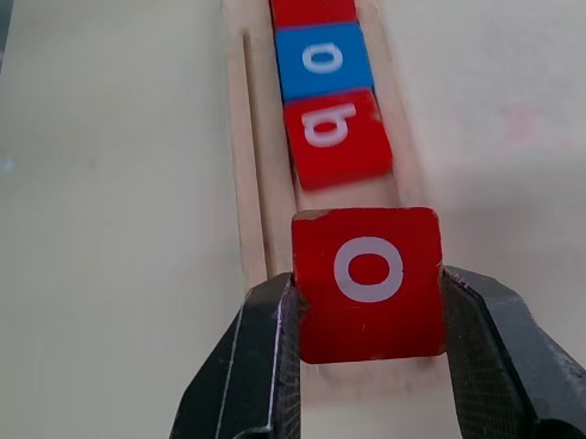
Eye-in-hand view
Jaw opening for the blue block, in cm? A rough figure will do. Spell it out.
three centimetres
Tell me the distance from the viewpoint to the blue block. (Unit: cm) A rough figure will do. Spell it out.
seventeen centimetres
